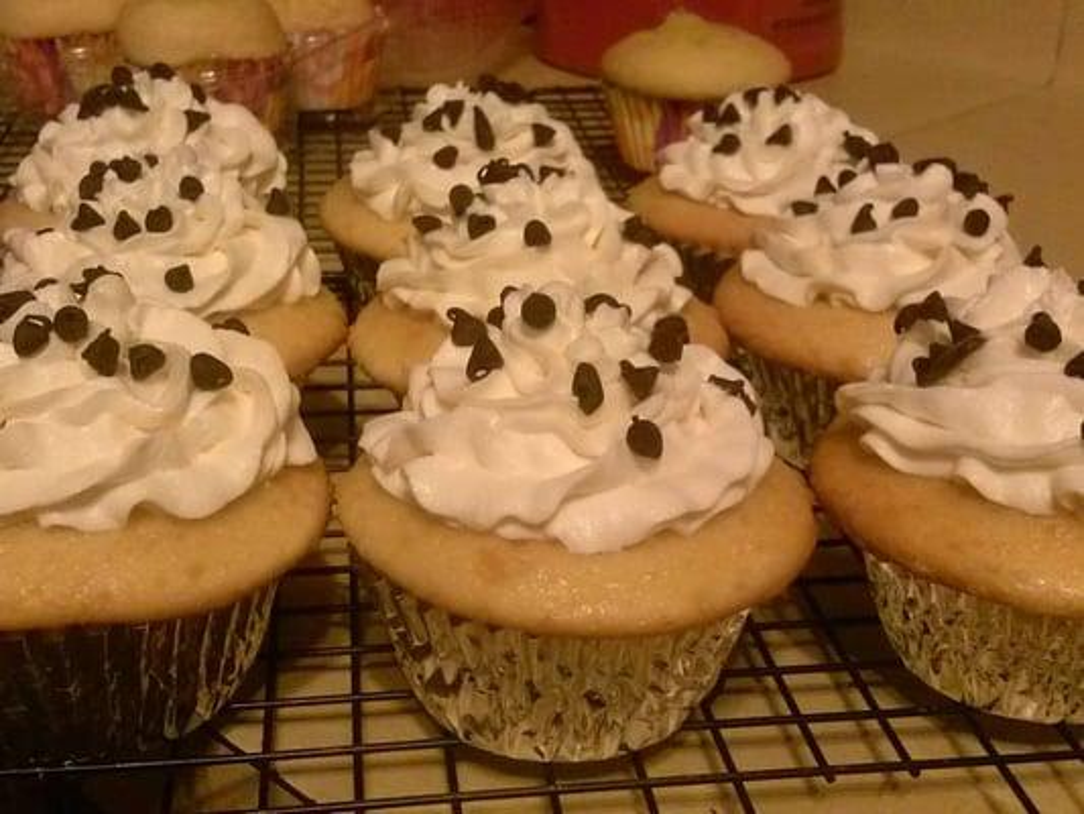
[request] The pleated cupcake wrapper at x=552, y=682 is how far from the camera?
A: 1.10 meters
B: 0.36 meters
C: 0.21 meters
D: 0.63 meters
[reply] B
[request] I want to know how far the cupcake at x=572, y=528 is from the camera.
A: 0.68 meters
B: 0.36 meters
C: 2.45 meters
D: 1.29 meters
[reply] B
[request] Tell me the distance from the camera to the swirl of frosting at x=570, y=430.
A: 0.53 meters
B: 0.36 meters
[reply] B
